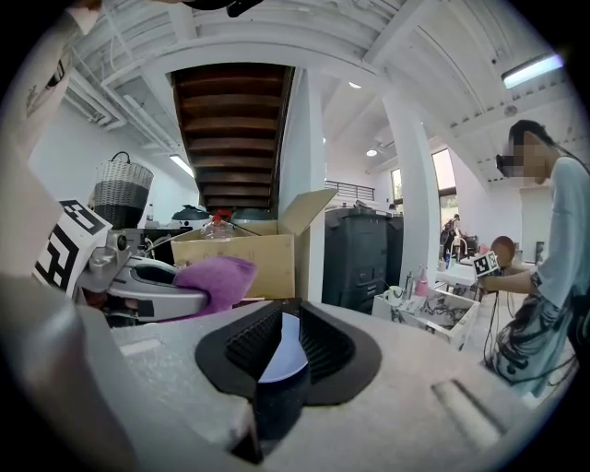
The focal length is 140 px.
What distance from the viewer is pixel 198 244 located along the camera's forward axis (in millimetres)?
496

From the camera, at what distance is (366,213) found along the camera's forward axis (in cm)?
91.2

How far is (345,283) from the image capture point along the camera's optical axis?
0.930m

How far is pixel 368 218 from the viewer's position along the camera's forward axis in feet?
3.107

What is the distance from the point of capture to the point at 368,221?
94.5cm

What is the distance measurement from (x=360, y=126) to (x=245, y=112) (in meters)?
2.181

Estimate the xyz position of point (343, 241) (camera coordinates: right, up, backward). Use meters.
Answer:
(0.366, -0.054, -0.956)

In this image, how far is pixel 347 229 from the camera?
0.933m

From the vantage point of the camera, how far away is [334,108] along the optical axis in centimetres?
178.7

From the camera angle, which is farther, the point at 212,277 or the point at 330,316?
the point at 212,277

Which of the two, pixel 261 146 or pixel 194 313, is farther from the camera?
pixel 261 146

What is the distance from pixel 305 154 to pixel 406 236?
103.7 cm

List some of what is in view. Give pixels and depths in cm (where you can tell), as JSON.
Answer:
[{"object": "cloth", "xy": [214, 277], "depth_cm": 14.4}, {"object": "plate", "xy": [281, 358]}]

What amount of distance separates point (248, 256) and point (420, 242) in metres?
1.186

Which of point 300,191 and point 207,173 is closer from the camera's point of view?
point 300,191

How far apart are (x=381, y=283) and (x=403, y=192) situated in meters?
0.798

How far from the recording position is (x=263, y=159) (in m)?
1.852

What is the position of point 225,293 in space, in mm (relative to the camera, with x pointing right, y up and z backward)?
(-77, -69, -146)
